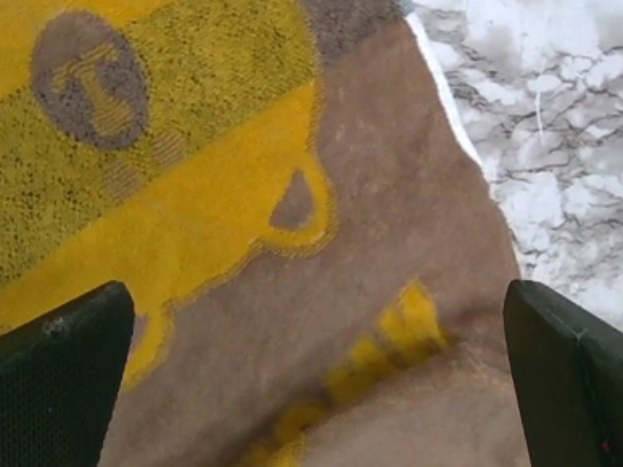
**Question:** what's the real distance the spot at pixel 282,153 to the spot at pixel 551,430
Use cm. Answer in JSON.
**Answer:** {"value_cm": 16}

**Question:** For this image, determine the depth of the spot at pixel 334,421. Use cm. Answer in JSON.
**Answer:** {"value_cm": 29}

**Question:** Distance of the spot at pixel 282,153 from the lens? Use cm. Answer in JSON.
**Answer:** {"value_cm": 26}

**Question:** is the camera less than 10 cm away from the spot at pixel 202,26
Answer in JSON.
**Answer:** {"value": false}

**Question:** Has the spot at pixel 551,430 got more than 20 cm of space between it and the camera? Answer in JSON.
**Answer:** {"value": false}

